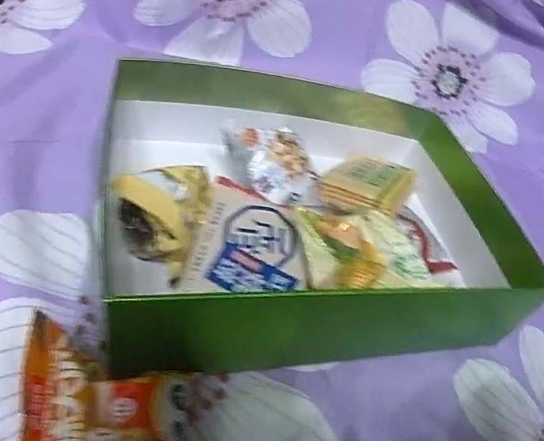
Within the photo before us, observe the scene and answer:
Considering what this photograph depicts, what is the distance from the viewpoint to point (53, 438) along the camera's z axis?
0.446 feet

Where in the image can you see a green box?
(312, 327)

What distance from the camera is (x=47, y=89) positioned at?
356 mm

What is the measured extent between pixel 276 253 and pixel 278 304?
70mm

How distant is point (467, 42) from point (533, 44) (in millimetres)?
111

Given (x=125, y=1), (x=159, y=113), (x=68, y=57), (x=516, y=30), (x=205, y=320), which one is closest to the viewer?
(x=205, y=320)

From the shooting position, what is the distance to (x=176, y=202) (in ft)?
0.783

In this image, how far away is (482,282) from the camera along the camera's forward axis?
0.320 meters

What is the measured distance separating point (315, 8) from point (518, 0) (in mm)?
265

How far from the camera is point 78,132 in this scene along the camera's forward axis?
32.6cm

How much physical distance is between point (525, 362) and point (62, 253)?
0.330 meters

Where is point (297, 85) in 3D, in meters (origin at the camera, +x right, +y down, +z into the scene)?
(0.016, -0.104, 0.341)

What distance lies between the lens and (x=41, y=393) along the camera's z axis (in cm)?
14.8

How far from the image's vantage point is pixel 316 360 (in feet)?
0.796

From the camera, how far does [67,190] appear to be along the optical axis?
0.283m

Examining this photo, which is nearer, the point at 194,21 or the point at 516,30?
the point at 194,21

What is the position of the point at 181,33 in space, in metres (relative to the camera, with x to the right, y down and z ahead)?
(-0.108, -0.221, 0.495)

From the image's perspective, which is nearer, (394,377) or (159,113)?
(394,377)
